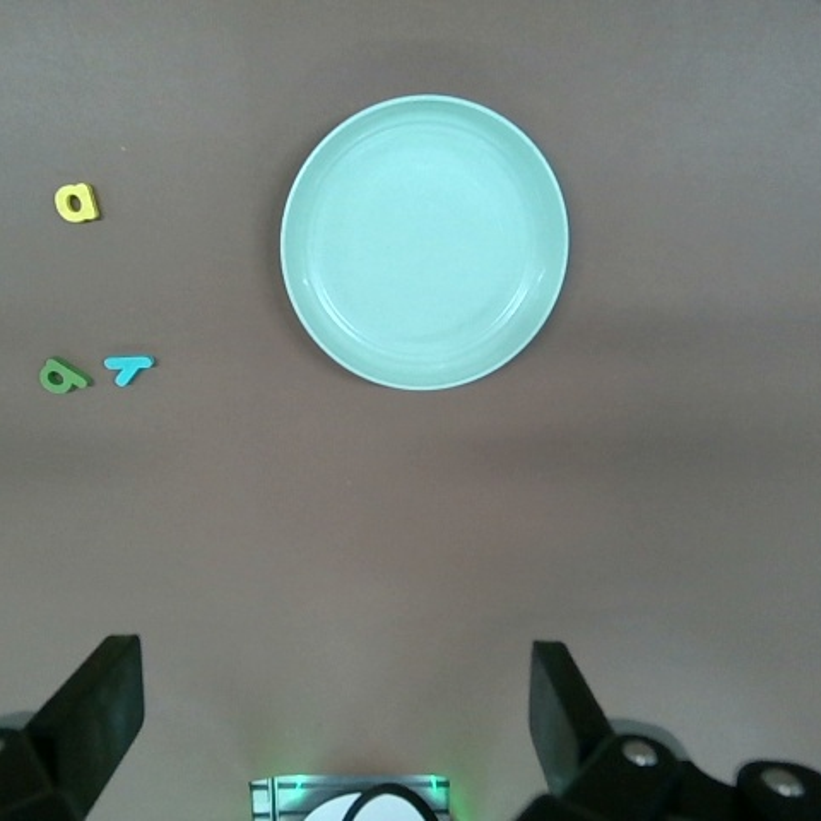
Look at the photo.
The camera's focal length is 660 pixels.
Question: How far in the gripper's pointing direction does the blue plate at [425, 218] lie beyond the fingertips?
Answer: 0.325 m from the fingertips.

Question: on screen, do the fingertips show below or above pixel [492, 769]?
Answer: The fingertips appear above pixel [492, 769] in the frame.

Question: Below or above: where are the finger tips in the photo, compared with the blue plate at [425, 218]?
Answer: The finger tips appear below the blue plate at [425, 218] in the photo.

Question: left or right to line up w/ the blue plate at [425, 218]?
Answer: Should be right.

